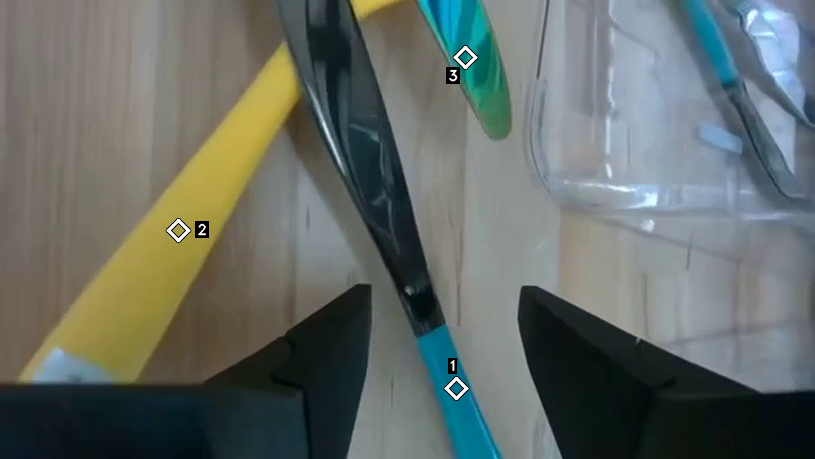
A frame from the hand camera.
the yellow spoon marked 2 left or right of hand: left
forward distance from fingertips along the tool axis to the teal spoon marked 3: 27 mm
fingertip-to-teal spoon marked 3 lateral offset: right 5 mm
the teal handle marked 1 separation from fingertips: 32 mm
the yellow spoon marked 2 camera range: 89 mm
